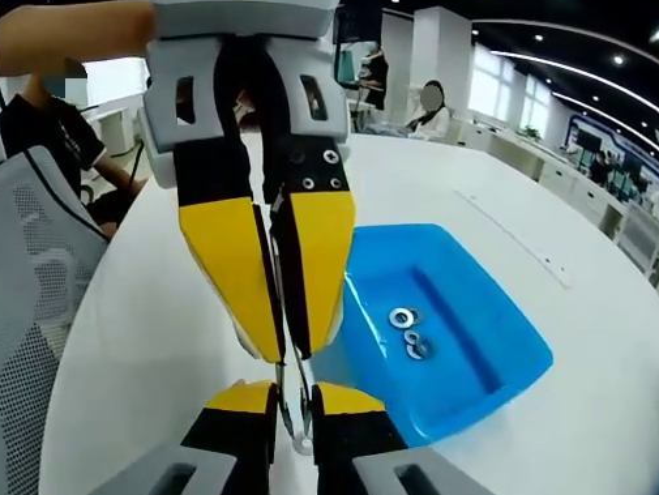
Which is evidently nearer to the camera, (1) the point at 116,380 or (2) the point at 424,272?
(1) the point at 116,380

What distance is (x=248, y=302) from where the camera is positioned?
0.225 ft

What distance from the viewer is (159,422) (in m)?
0.12

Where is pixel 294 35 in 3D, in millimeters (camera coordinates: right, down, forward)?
(-12, -95, 97)

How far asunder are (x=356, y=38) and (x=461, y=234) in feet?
6.16

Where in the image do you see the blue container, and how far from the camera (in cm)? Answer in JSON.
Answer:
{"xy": [491, 371], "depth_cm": 17.3}

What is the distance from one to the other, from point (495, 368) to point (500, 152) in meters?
3.25

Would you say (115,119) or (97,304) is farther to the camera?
(115,119)

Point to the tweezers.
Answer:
[304,408]

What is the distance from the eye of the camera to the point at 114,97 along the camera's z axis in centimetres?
297.2

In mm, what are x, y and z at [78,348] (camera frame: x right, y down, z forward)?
(-194, 78, 138)

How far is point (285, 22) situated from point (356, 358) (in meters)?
0.19

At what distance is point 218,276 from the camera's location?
67mm

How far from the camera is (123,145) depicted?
2.95m

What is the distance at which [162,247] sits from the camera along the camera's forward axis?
259 millimetres

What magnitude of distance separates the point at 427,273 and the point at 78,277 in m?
0.38

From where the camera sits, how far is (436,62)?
3.27 m

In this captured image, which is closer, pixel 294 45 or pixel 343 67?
pixel 294 45

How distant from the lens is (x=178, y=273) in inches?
9.06
